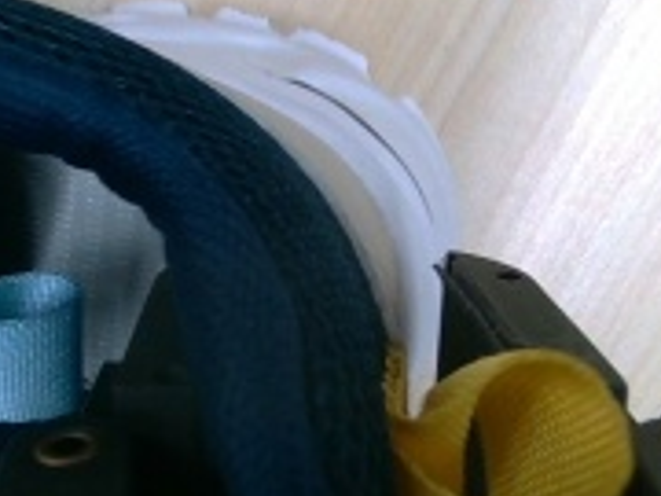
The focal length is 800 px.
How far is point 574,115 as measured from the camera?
0.544 ft

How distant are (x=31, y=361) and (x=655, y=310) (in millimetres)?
131

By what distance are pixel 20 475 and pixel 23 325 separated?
2.28 inches

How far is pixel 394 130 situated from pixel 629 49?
0.05 m

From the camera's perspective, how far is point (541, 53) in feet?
0.53

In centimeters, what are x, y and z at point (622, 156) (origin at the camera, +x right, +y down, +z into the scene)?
(5.9, -1.9, 17.0)

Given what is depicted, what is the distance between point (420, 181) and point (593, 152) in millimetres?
40

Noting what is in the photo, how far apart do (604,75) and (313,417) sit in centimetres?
11.7

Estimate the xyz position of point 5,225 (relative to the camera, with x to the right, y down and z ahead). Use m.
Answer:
(-0.053, -0.004, 0.126)

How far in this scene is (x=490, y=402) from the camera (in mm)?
81

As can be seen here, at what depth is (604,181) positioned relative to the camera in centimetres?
17.0

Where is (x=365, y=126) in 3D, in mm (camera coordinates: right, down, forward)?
(6, -21, 144)

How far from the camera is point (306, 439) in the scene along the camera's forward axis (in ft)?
0.24

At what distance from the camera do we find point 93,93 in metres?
0.09

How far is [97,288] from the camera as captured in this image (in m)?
0.14

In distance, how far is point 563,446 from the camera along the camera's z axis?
7.7 centimetres

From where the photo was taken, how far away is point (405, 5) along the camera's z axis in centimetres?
15.3

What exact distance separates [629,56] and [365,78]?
5.5 cm
